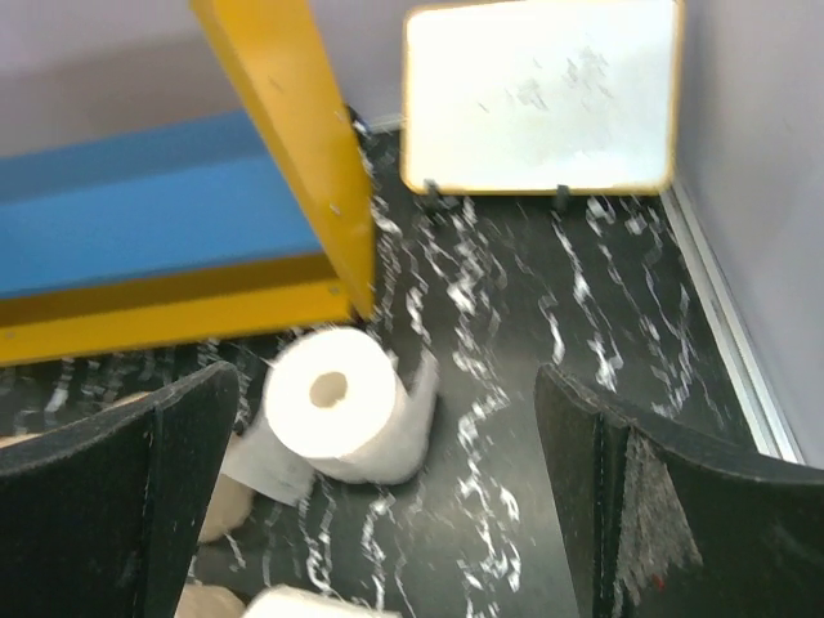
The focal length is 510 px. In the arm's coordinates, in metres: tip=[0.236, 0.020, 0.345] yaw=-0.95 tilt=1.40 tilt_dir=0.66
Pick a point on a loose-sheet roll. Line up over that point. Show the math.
Loose-sheet roll: at (339, 408)
Going straight down, the gripper lands at: (476, 522)
Gap right in the picture: about -0.096 m
Gap up in the picture: about 0.076 m
Picture right, in the arm's axes = (cos(yaw), sin(yaw)) = (cos(-0.95), sin(-0.95)) = (0.582, -0.813)
Picture up, in the arm's axes = (-sin(yaw), cos(yaw)) = (0.813, 0.582)
Move = gap right * picture right + gap up * picture up = -0.096 * (0.582, -0.813) + 0.076 * (0.813, 0.582) = (0.006, 0.122) m
Goal = tip + move = (0.236, 0.020) + (0.006, 0.122) = (0.242, 0.142) m
Distance to move = sqrt(0.006^2 + 0.122^2) = 0.122 m
Lined up already (within 0.02 m)? 0.122 >= 0.02, so no
